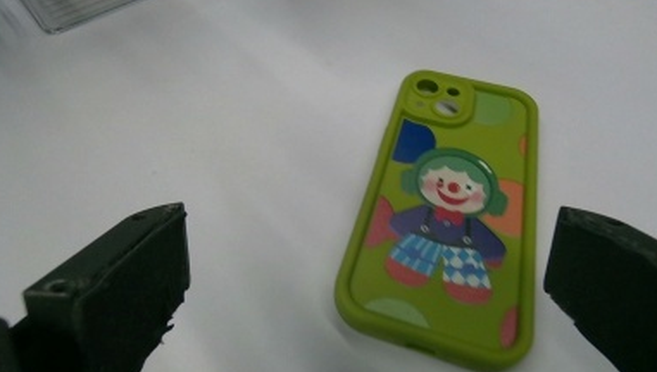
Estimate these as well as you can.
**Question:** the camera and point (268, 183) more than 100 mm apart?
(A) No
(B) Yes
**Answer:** B

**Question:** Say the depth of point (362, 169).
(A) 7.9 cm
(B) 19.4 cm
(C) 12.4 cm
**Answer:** B

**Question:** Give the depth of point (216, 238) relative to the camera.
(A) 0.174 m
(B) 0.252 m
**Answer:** A

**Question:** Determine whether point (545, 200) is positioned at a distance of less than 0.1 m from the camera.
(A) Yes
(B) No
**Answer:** B

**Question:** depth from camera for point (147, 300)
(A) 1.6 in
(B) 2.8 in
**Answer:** B

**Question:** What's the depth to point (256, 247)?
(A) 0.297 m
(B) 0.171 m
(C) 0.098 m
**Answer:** B

